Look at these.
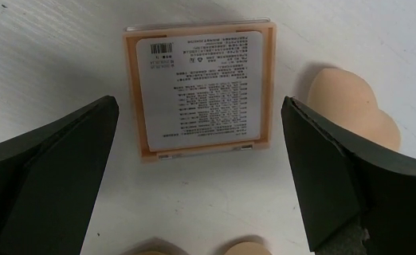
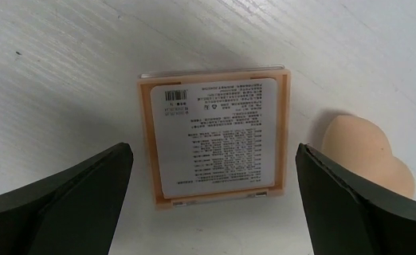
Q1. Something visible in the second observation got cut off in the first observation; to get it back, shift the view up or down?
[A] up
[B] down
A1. A

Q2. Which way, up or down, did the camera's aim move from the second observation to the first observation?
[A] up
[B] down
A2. B

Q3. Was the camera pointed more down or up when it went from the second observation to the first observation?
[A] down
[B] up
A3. A

